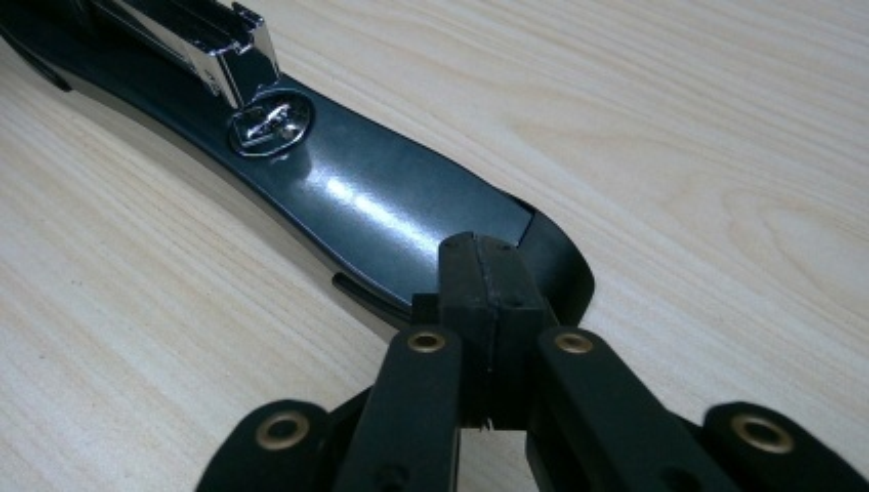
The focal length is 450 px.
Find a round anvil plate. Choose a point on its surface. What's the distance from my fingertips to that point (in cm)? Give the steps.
Where the fingertips would meet: at (469, 271), depth ~ 11.2 cm
Round anvil plate: at (267, 124), depth ~ 13.7 cm
Ahead = object depth - fingertip depth = 13.7 - 11.2 = 2.5 cm
Right of the fingertips ~ -6.0 cm
Down from the fingertips ~ -4.4 cm
Total distance = sqrt(ahead**2 + right**2 + down**2) = sqrt(2.5**2 + (-6.0)**2 + (-4.4)**2) = 7.8 cm
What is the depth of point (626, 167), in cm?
15.5
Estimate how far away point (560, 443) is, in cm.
6.6
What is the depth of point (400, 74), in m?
0.172
